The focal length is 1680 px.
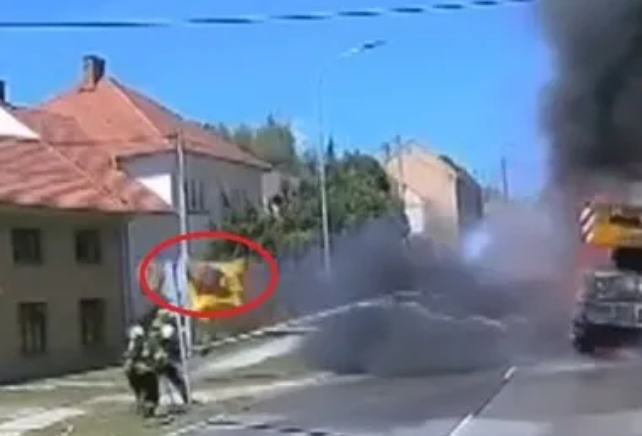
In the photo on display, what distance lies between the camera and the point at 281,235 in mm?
60760

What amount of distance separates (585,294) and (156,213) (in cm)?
1659

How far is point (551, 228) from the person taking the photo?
4221cm

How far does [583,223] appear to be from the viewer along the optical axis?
34.4m

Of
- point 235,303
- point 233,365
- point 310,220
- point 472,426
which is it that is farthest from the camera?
point 310,220

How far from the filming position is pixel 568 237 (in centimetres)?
4027

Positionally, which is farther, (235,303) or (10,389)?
(235,303)

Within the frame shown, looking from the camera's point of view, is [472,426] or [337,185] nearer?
[472,426]

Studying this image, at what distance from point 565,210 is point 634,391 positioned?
13.9 metres

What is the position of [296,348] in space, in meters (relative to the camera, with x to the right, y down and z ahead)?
(-0.64, 3.43, 43.97)

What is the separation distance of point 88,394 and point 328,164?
141ft

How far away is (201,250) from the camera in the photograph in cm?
5656

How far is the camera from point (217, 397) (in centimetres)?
3068

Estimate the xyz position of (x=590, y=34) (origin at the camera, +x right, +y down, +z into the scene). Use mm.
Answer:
(5566, -3786, 34690)

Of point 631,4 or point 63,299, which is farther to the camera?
point 63,299

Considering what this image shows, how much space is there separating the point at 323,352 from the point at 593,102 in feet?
29.6

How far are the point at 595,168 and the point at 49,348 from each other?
14.4 m

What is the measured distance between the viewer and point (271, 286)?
53507 millimetres

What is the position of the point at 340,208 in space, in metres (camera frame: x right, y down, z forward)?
(0.77, -0.37, 66.75)

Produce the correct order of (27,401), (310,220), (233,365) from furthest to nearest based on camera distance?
(310,220) > (233,365) > (27,401)

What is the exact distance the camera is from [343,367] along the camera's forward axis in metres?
37.7

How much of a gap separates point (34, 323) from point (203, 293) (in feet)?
24.4

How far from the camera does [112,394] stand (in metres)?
33.2
